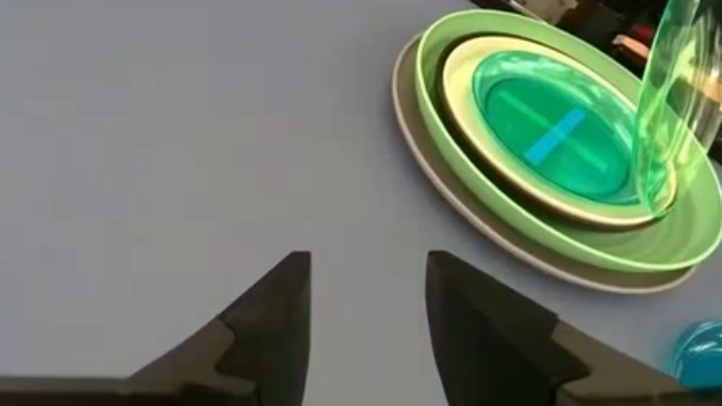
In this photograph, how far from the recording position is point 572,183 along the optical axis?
38.4cm

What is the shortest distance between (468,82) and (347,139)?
106 millimetres

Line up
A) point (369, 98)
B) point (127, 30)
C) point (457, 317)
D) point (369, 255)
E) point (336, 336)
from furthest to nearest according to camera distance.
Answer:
point (369, 98), point (127, 30), point (369, 255), point (336, 336), point (457, 317)

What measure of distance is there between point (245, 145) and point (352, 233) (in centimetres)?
8.7

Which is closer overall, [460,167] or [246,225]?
[246,225]

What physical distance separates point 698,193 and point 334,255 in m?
0.291

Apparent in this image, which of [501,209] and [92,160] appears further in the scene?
[501,209]

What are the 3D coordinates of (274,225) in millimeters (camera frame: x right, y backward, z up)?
(-49, -298, -13)

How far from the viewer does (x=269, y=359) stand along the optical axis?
2.51 inches

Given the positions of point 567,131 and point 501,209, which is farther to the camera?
point 567,131

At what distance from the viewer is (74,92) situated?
301 millimetres

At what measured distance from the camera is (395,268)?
0.311 m

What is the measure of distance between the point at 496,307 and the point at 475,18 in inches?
16.09

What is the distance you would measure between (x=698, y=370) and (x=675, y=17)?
0.217 m

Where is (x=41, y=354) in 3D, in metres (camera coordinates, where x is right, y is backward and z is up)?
(-0.137, -0.216, -0.065)

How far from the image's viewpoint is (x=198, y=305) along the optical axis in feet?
0.835

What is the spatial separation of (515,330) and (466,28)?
0.403 metres

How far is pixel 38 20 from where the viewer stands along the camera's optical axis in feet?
1.065

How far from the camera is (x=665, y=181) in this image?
36.0 centimetres

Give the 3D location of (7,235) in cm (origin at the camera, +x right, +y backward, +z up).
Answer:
(-16.9, -23.9, -1.6)

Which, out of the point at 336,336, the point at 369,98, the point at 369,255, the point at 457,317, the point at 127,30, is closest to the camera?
the point at 457,317

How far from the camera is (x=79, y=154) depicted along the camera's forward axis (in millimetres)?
278

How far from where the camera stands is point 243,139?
327mm
